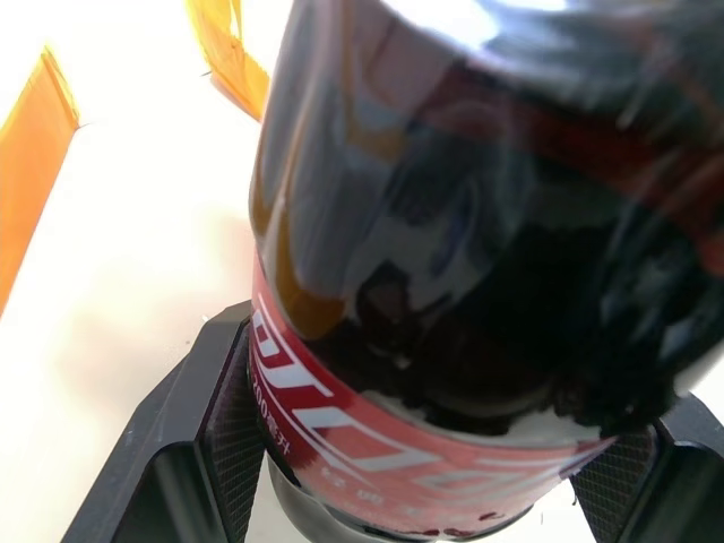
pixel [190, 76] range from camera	22 centimeters
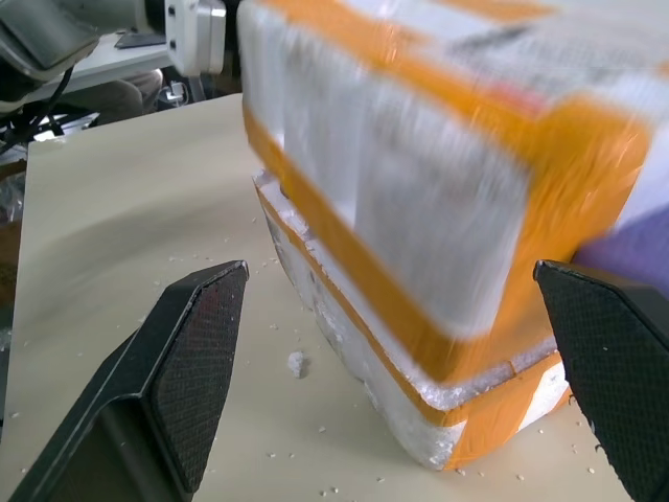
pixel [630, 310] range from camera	7 centimeters
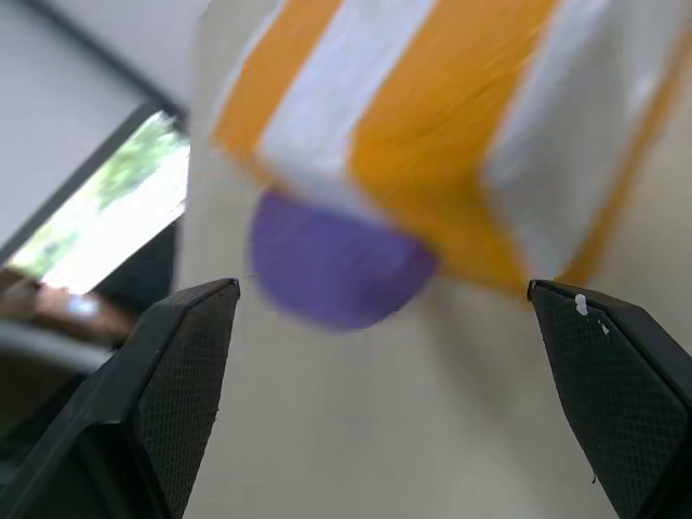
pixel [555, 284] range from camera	10 centimeters
